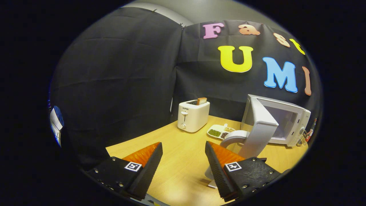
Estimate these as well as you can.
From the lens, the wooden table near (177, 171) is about 212 mm away.
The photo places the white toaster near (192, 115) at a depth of 405 mm.
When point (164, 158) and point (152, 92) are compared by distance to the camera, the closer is point (164, 158).
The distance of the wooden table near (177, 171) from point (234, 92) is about 685 mm.
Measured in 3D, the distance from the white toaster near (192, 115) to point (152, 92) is 469 mm.
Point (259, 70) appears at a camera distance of 495 mm.
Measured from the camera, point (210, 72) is 720 mm away.
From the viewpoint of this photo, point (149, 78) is 667 mm away.
